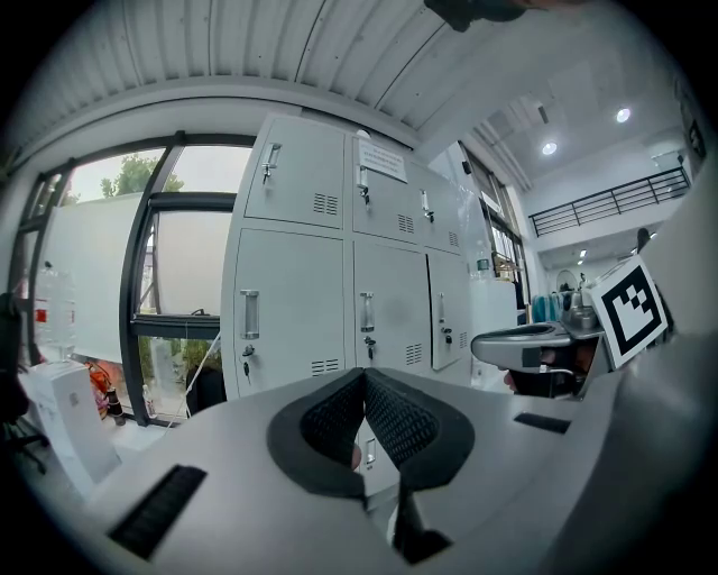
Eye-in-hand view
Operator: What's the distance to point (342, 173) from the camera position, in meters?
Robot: ~0.483 meters.
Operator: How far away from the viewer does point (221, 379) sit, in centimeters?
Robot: ~67.7 centimeters.
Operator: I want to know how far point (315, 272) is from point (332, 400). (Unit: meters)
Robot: ~0.361 meters.
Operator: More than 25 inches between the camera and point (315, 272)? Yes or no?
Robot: No.
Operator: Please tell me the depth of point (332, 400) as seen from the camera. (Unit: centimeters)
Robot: ~7.3 centimeters.
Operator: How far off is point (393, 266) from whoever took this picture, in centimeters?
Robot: ~51.7 centimeters.
